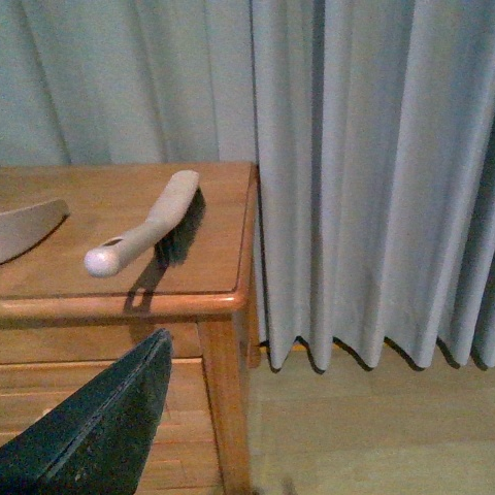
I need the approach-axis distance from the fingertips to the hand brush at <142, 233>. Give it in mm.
233
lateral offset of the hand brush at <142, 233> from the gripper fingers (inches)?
left: 5.7
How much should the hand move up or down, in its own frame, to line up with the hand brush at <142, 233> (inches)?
down: 3.6
